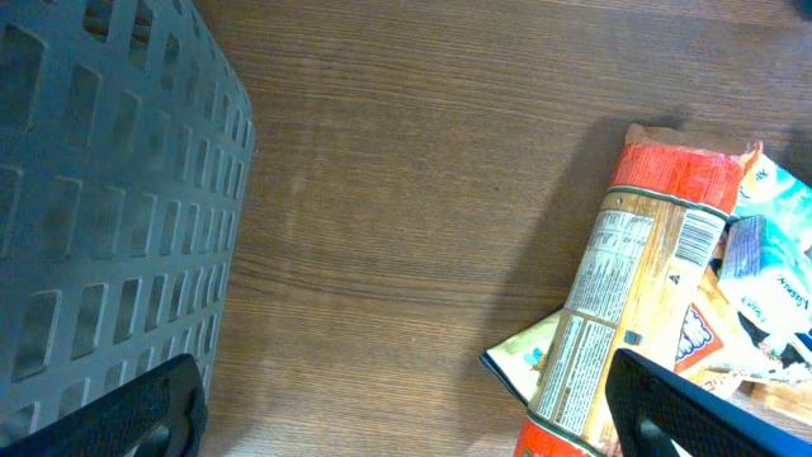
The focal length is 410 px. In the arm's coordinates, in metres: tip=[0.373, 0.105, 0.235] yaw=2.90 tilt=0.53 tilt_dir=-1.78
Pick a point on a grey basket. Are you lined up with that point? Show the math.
Grey basket: at (128, 125)
Where the gripper would land: (410, 292)
Offset right in the image ≈ -0.113 m
Offset up in the image ≈ 0.079 m
Image right, in the arm's axes = (cos(yaw), sin(yaw)) = (cos(2.90), sin(2.90)) = (-0.971, 0.239)
Image up, in the arm's axes = (-sin(yaw), cos(yaw)) = (-0.239, -0.971)
Move = offset right * image right + offset up * image up = -0.113 * (-0.971, 0.239) + 0.079 * (-0.239, -0.971) = (0.091, -0.104) m
Target = tip + move = (0.373, 0.105) + (0.091, -0.104) = (0.464, 0.001) m
Distance to move = sqrt(0.091^2 + (-0.104)^2) = 0.138 m
Lined up (within 0.02 m)? 0.138 >= 0.02, so no
